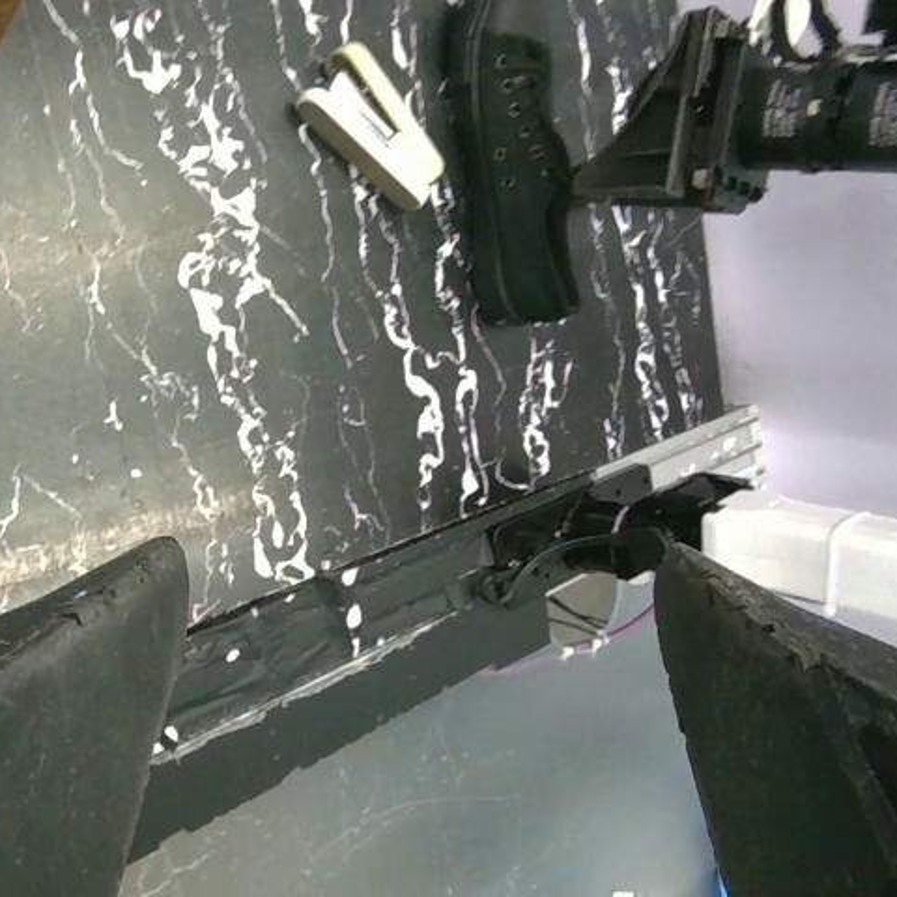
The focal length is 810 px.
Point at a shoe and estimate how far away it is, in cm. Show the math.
Location: (498, 47)
Edges: (465, 166), (567, 154)
Span in pixels = sqrt((567 - 465)**2 + (166 - 154)**2) = 103 px
Physical span ~ 7.5 cm
Distance from the camera = focal length * physical span / span in pixels = 810 * 7.5 / 103 = 59.0 cm
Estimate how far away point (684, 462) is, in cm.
78.9
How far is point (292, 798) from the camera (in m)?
0.54
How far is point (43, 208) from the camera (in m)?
0.43
